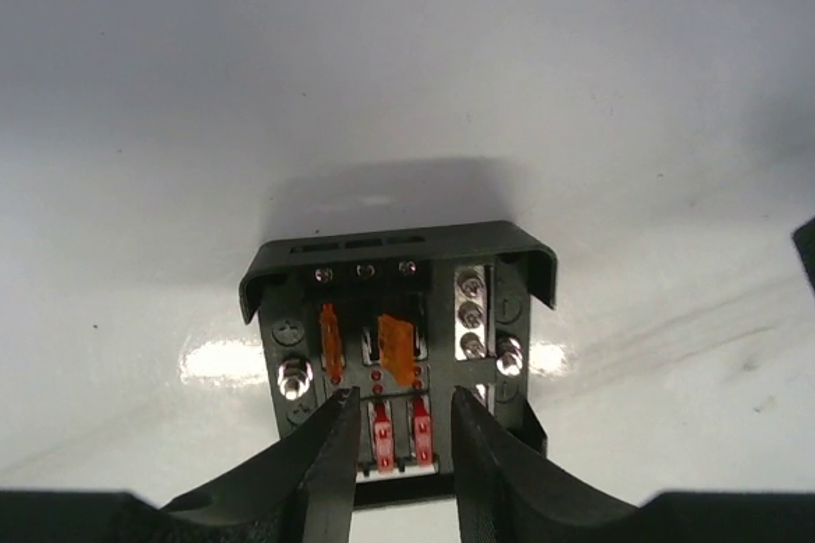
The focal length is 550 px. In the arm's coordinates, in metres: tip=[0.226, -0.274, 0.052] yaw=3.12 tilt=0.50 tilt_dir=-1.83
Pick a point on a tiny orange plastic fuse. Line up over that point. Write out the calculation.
Tiny orange plastic fuse: at (394, 332)
Where the gripper would land: (376, 362)
Error right in the picture ≈ 0.006 m
Error up in the picture ≈ 0.011 m
Picture right, in the arm's axes = (cos(yaw), sin(yaw)) = (cos(3.12), sin(3.12)) = (-1.000, 0.022)
Picture up, in the arm's axes = (-sin(yaw), cos(yaw)) = (-0.022, -1.000)
Move = error right × picture right + error up × picture up = 0.006 × (-1.000, 0.022) + 0.011 × (-0.022, -1.000) = (-0.006, -0.011) m
New position = tip + move = (0.226, -0.274) + (-0.006, -0.011) = (0.220, -0.285) m
Length of the move = √((-0.006)² + (-0.011)²) = 0.013 m
Already lined up (within 0.02 m)? 0.013 < 0.02, so yes
